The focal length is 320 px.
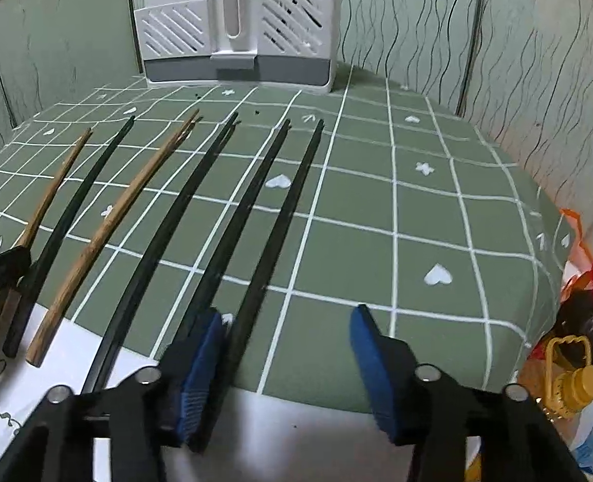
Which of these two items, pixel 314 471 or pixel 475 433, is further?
pixel 314 471

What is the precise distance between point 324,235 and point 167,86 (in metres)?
0.308

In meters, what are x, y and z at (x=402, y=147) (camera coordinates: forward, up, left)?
(0.237, 0.075, -0.086)

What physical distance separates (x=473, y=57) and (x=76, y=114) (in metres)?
0.644

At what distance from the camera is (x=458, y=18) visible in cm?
41.9

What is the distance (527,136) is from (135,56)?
1071mm

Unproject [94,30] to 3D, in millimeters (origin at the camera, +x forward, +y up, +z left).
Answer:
(589, 580, 547)

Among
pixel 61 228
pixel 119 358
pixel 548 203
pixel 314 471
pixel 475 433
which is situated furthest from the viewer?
pixel 548 203

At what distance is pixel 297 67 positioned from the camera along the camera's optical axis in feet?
0.991

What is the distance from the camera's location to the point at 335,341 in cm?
12.6

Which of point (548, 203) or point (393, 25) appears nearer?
point (548, 203)

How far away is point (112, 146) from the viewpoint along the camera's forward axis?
0.752 feet

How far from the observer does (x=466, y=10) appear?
0.399 meters

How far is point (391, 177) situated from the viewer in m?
0.207

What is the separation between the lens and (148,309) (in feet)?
0.434

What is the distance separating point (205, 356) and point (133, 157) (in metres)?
0.189

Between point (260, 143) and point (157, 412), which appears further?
point (260, 143)

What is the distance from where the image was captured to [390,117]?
0.925ft

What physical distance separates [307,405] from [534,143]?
67.1 centimetres

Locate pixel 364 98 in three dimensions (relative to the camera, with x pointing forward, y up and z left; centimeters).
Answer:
(31.4, 15.5, -7.5)

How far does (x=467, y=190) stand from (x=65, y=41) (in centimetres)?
91.8

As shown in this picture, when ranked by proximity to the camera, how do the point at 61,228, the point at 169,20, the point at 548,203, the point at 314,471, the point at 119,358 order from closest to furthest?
the point at 314,471, the point at 119,358, the point at 61,228, the point at 548,203, the point at 169,20

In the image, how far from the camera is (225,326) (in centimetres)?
12.9
